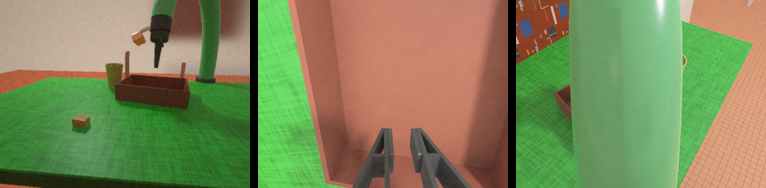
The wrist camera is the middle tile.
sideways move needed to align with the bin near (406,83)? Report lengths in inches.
Right: 0.6 inches.
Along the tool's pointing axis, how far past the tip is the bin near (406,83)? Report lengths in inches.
~3.7 inches.
